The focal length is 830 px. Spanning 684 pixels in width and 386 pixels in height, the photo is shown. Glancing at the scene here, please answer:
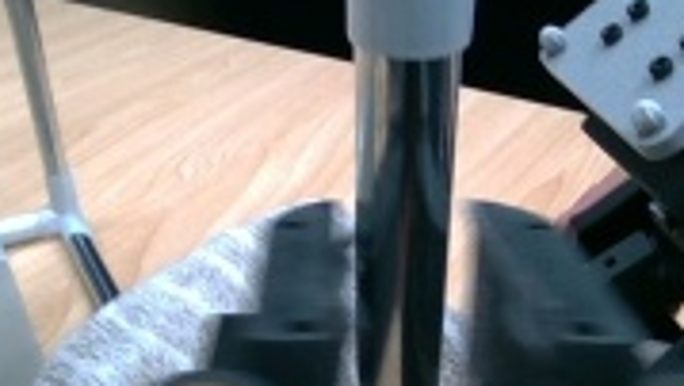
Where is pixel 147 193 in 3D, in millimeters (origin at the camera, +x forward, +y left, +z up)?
(385, 91, 0)

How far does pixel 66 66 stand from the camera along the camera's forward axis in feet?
1.724

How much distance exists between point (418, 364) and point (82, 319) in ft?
0.793

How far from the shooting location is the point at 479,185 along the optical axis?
1.308ft

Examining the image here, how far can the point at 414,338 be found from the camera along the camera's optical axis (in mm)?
85

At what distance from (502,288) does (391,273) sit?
0.017m

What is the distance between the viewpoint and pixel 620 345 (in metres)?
0.076

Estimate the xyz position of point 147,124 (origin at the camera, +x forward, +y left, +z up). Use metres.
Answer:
(0.452, 0.106, 0.037)

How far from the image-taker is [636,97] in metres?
0.155

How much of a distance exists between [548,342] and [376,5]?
0.113 feet

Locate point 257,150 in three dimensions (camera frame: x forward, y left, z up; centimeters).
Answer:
(42.7, 4.3, 2.1)

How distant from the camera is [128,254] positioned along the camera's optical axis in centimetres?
34.0

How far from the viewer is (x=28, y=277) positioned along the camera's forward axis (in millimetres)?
324

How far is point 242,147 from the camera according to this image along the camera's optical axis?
0.430 meters

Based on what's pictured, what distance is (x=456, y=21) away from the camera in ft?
0.238
